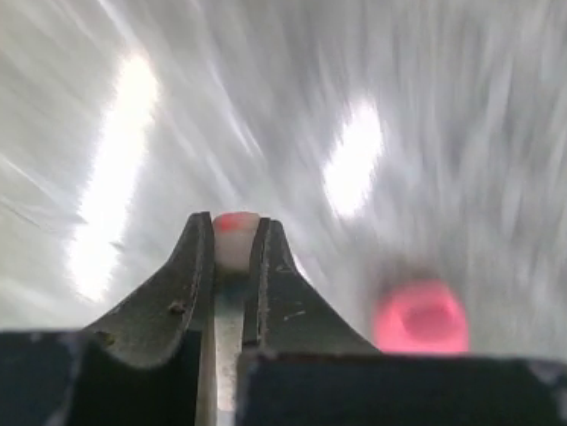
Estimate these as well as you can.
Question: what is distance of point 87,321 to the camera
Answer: 28.6 cm

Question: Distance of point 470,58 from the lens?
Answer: 25.5 cm

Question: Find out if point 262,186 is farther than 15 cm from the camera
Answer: yes

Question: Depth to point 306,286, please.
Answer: 10.0 cm

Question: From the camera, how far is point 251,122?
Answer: 25.6 cm

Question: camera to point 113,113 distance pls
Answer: 24.8 cm

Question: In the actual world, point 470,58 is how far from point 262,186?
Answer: 10.7 cm

